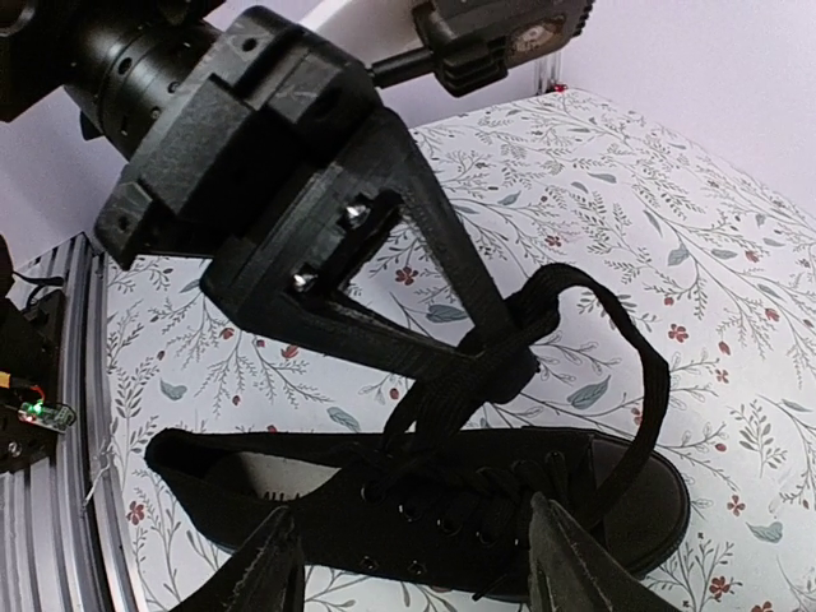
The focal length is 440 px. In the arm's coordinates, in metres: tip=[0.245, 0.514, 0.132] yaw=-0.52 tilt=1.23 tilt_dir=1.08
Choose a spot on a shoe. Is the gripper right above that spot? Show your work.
Shoe: at (446, 525)
Where the gripper would land: (433, 576)
Offset right in the picture ≈ 0.007 m
Offset up in the picture ≈ 0.019 m
Picture right, in the arm's axes = (cos(yaw), sin(yaw)) = (cos(-0.52), sin(-0.52)) = (0.868, -0.497)
Picture up, in the arm's axes = (-sin(yaw), cos(yaw)) = (0.497, 0.868)
Move = offset right × picture right + offset up × picture up = 0.007 × (0.868, -0.497) + 0.019 × (0.497, 0.868) = (0.016, 0.013) m
Target = tip + move = (0.245, 0.514) + (0.016, 0.013) = (0.261, 0.527) m
Length of the move = √(0.016² + 0.013²) = 0.021 m
Lined up (within 0.02 m)? 0.021 ≥ 0.02, so no
